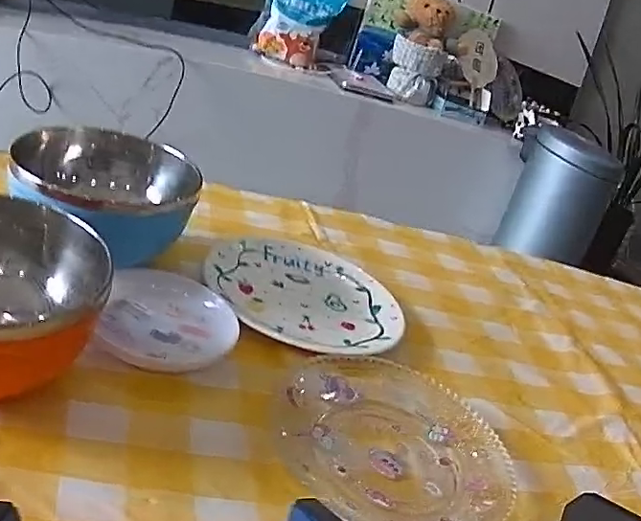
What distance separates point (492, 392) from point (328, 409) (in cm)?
14.2

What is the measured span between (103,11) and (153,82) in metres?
0.299

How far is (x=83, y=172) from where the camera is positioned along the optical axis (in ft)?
1.480

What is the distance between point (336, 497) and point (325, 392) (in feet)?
0.267

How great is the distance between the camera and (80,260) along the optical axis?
0.339m

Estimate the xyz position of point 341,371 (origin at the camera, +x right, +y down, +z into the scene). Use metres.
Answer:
(0.013, 0.066, 0.429)

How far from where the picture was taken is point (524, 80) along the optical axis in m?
1.973

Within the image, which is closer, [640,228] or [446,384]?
[446,384]

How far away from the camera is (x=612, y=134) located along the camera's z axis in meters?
2.038

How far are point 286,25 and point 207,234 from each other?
1285 mm

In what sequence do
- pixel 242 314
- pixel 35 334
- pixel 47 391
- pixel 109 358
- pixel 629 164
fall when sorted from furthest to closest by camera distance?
1. pixel 629 164
2. pixel 242 314
3. pixel 109 358
4. pixel 47 391
5. pixel 35 334

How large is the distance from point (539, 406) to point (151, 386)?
0.274 meters

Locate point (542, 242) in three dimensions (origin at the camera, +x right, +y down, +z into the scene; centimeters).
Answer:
(54.7, -5.3, 169.7)

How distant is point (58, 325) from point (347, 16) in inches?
65.13

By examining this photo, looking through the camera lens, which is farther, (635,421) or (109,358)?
(635,421)

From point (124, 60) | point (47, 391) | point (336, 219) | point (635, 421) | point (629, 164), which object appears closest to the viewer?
point (47, 391)

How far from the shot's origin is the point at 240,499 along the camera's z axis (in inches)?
12.28

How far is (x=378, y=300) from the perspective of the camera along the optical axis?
512mm

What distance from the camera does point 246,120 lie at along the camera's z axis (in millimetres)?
1594

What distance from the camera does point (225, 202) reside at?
1.975ft

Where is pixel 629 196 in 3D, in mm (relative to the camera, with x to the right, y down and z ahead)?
(925, -205, 1986)

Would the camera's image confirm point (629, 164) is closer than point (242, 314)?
No

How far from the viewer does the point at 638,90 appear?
2052 mm
